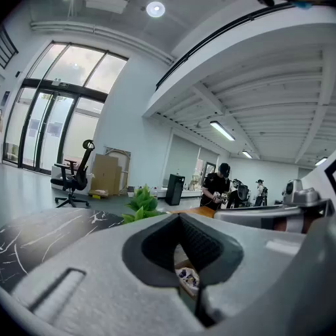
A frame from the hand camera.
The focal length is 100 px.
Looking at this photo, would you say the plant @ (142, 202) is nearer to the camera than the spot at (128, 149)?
Yes

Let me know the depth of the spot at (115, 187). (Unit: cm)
252.9 cm, roughly.

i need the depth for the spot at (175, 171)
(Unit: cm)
It's 388.2 cm away.

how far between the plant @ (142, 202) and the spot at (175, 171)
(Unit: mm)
That's roughly 3474 mm.

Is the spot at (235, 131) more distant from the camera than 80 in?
Yes

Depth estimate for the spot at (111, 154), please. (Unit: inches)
101.7 in.

